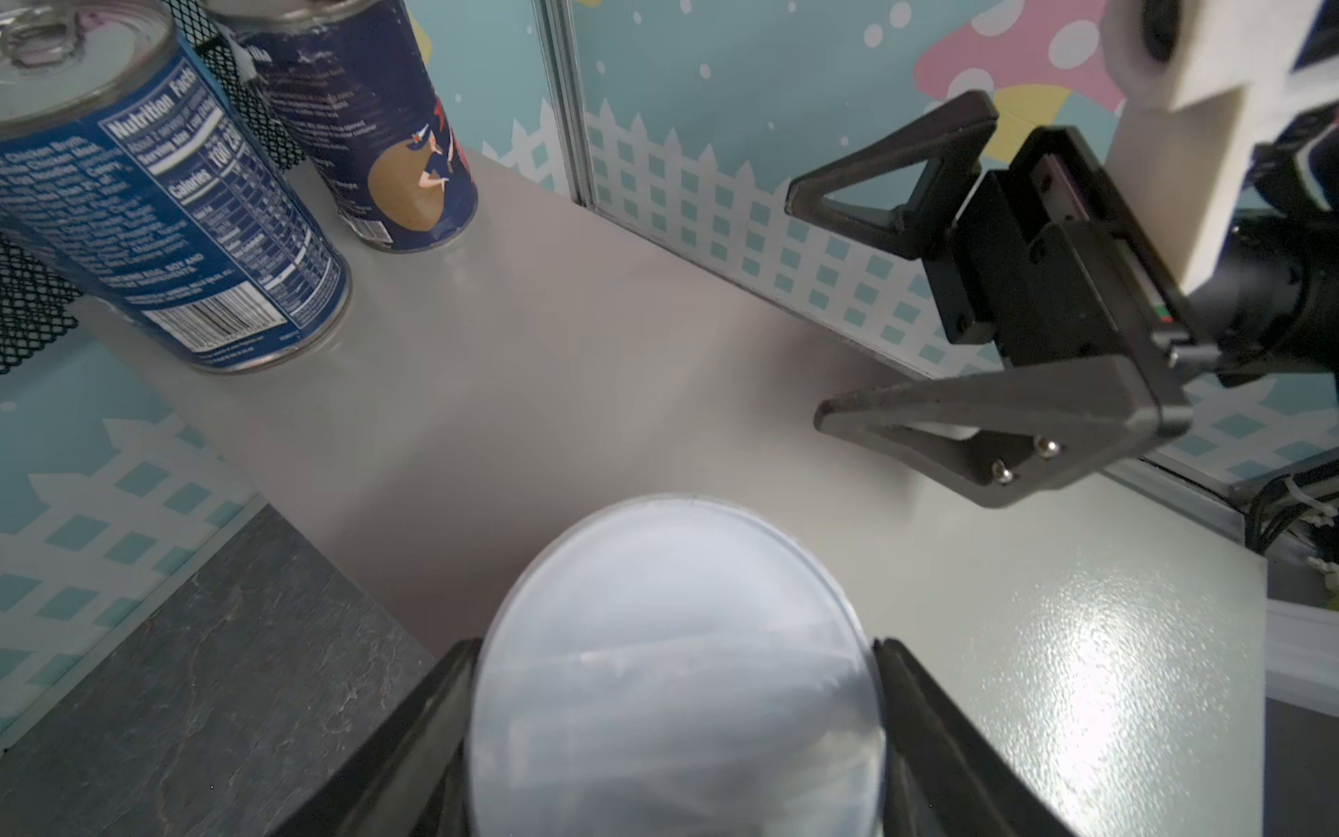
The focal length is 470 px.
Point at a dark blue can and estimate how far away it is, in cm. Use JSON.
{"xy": [332, 62], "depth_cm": 18.6}
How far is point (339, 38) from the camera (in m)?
0.183
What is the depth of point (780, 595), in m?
0.086
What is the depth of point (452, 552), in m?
0.187
